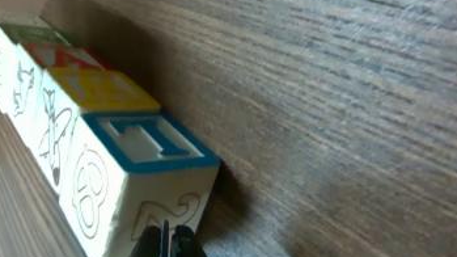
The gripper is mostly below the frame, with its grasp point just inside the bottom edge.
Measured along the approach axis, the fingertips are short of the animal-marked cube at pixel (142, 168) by one centimetre.
